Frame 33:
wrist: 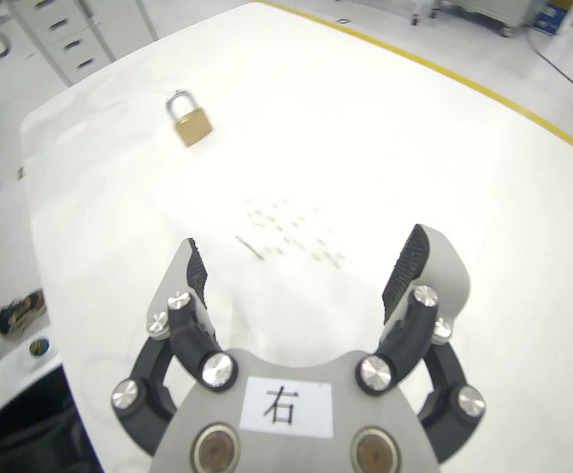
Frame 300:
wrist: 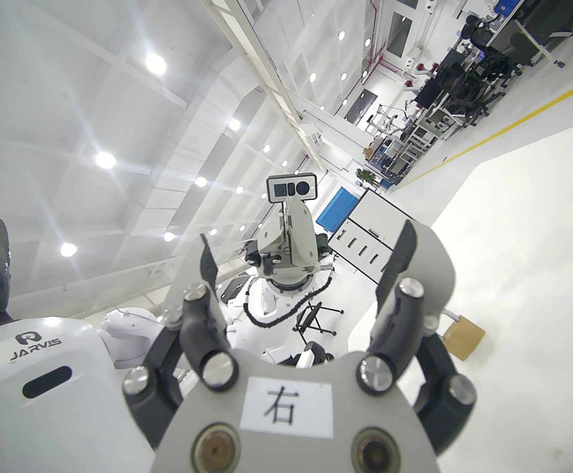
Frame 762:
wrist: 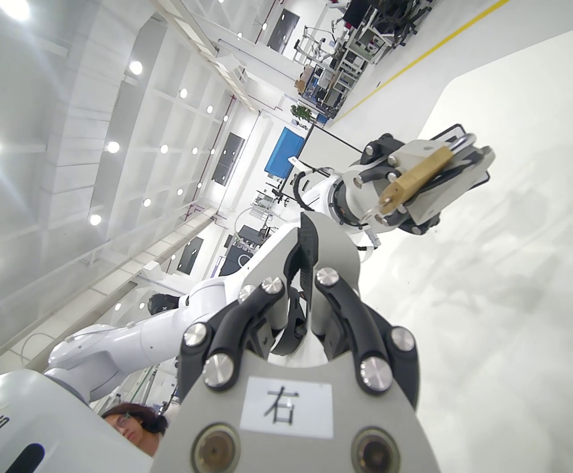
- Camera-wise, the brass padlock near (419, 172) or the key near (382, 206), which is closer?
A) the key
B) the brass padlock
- B
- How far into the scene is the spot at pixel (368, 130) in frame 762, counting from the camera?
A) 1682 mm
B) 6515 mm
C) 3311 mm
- C
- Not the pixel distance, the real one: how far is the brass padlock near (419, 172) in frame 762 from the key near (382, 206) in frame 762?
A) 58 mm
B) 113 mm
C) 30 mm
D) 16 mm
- C
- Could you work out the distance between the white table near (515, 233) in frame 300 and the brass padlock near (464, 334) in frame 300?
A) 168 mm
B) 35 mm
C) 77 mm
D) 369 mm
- A
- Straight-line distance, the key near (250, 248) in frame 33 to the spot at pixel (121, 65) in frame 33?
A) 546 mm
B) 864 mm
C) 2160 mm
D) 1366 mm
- A
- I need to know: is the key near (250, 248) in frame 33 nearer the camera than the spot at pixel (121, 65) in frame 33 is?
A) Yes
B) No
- A
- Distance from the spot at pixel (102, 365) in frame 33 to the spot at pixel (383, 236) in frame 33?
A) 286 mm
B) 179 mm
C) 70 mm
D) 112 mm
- A
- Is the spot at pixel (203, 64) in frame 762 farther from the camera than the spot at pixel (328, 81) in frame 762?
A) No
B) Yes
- A
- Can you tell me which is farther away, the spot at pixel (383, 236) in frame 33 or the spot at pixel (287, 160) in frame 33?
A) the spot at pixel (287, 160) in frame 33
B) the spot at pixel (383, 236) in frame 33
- A
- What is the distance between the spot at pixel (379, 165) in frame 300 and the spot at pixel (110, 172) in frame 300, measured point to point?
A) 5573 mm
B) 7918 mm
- A
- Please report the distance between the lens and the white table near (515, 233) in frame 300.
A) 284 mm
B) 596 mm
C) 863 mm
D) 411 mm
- A
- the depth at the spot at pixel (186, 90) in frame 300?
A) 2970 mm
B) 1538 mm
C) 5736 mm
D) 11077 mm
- A
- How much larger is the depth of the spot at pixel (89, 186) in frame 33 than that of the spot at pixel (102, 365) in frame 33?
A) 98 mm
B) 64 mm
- A
